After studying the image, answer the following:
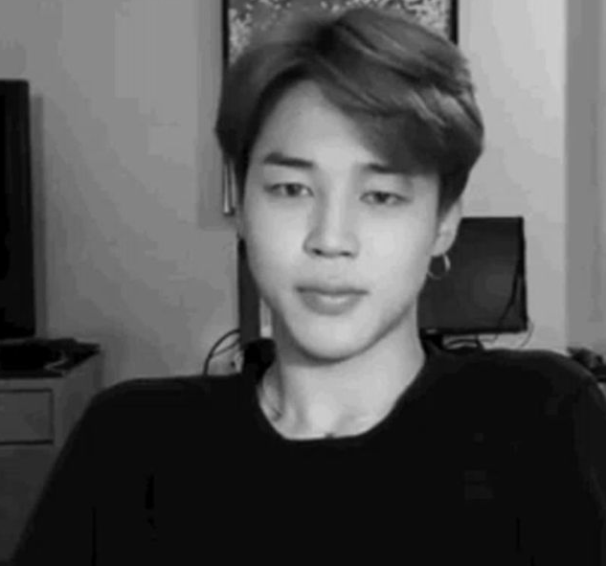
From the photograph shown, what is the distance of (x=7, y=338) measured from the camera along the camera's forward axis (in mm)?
3328

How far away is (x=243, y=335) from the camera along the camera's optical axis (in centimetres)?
242

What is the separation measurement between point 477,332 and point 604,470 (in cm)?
225

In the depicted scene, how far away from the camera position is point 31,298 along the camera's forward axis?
131 inches

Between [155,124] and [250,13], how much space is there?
1.34ft

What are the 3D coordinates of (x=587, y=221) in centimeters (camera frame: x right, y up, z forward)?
(84, 18, 365)

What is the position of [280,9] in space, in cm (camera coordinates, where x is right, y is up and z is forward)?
(-6, 75, 341)

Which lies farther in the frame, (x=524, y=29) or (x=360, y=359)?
(x=524, y=29)

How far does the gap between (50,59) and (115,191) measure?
400mm

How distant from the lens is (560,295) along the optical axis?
371 centimetres

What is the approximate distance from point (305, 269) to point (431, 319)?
2227 millimetres

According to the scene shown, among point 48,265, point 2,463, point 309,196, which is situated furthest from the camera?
point 48,265

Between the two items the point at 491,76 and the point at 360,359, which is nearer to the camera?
the point at 360,359

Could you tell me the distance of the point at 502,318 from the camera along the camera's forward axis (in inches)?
127

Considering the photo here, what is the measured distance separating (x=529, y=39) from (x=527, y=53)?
0.13 feet

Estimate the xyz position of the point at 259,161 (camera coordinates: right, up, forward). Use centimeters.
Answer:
(-3, 10, 98)

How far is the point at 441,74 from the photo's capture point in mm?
965

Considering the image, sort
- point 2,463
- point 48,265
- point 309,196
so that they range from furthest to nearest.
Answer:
point 48,265, point 2,463, point 309,196

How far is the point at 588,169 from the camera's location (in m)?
3.65

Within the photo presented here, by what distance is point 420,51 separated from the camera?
3.14 feet

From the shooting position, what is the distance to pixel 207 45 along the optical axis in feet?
11.5

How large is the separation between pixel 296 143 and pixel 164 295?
2.60 metres

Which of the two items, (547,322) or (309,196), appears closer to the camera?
(309,196)
